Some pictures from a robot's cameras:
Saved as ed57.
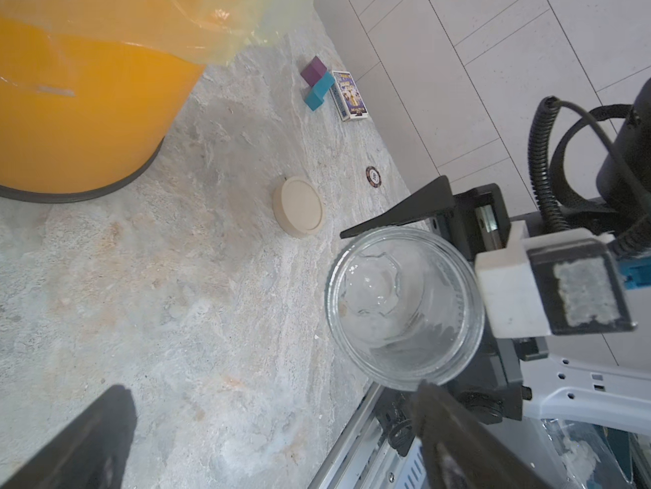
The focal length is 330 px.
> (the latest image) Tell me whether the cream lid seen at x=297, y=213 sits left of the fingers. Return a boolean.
False
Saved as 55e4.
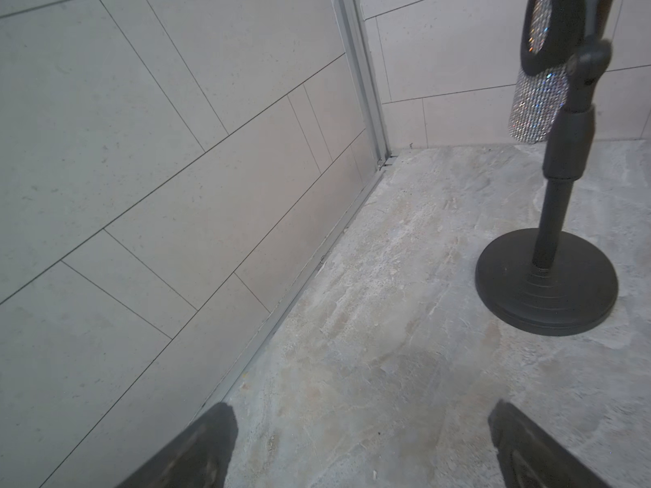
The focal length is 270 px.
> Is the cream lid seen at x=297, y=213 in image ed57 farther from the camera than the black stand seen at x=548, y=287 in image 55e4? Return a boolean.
True
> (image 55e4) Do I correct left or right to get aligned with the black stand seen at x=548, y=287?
Right
